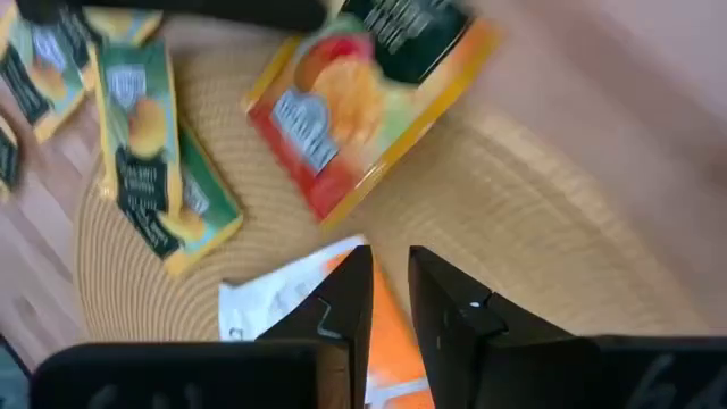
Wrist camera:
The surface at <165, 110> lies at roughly 161 millimeters from the camera.
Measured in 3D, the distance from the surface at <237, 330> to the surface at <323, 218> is 93 millimeters.
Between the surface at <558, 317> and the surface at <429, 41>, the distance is 94 millimeters.
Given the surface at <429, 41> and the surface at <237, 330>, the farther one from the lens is the surface at <237, 330>.
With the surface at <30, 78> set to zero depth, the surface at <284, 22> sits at -91 millimeters.
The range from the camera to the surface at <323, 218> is 129 millimeters.
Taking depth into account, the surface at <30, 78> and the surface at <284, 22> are 190 millimeters apart.
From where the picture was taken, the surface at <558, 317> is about 117 millimeters away.
